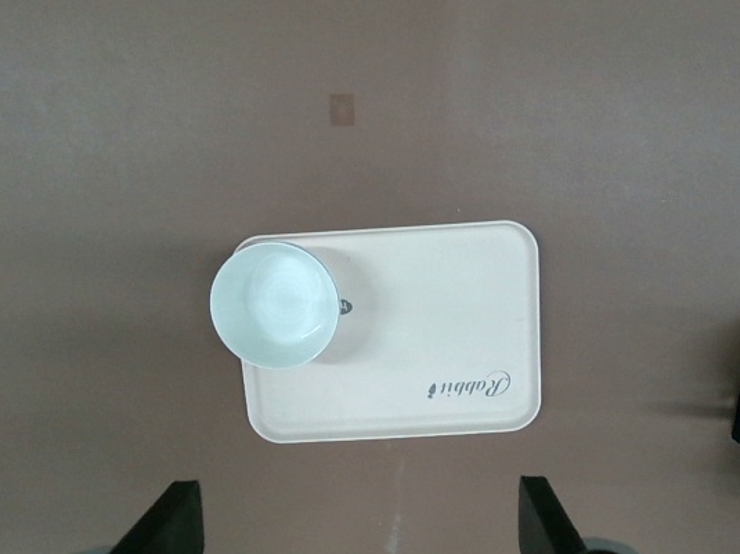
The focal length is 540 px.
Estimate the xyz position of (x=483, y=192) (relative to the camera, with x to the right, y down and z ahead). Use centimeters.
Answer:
(11.2, -8.3, 52.6)

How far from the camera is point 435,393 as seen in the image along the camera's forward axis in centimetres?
56.0

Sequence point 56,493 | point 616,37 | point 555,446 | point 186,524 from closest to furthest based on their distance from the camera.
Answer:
1. point 186,524
2. point 616,37
3. point 555,446
4. point 56,493

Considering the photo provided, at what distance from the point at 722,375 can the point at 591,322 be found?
0.496 feet

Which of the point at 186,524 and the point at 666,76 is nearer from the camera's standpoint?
the point at 186,524

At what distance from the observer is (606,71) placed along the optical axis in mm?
500

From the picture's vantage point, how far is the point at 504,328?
543 mm

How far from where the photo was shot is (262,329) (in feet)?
1.78

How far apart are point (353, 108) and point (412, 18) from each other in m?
0.10

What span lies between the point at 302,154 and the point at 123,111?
7.12 inches

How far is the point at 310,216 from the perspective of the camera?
0.54m

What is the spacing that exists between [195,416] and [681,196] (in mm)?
550

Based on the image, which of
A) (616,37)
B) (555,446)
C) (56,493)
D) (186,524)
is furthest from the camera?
(56,493)

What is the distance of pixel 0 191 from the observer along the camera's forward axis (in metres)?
0.56

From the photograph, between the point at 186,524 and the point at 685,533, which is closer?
the point at 186,524

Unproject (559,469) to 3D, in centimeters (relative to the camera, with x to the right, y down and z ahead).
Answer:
(20.5, 20.8, 56.4)

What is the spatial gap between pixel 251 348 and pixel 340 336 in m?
0.09

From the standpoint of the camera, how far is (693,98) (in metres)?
0.50

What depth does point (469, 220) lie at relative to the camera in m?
0.53

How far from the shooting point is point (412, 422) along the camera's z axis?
56.6cm

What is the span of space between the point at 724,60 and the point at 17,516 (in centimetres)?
88.5

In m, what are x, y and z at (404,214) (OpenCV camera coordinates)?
(0.035, -0.062, 0.535)

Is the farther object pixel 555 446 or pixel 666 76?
pixel 555 446
